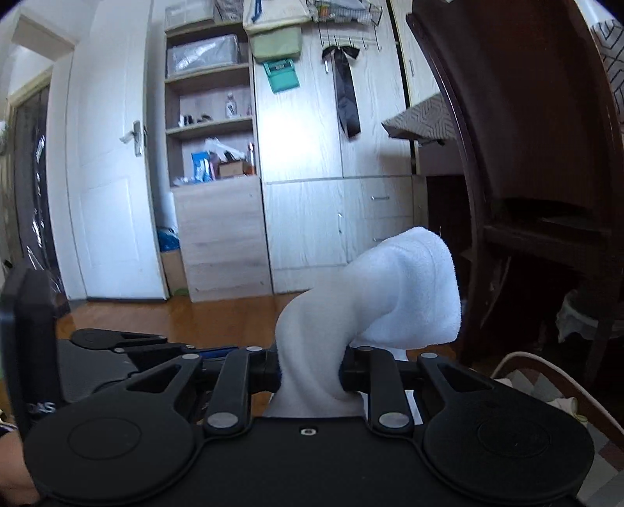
Between pixel (101,86) and pixel (128,385), how far is it? Use inches.
Approx. 76 inches.

Between pixel (354,101) and pixel (401,187), how far is it? Use inches.
Approx. 19 inches.

Between pixel (205,123) and pixel (284,78), how far is it? Use inches.
Approx. 17 inches.

distance from camera to pixel (101,86)? Use inches.
Approx. 44 inches.

How far away does pixel (284,78) sit from the point where this was shot? Use inches.
Approx. 45 inches.

Between pixel (128,385) and pixel (354,101), what's closest to the camera?
Pixel (128,385).

Give me the range from the camera to pixel (401,187). Use inches.
Approx. 53 inches.

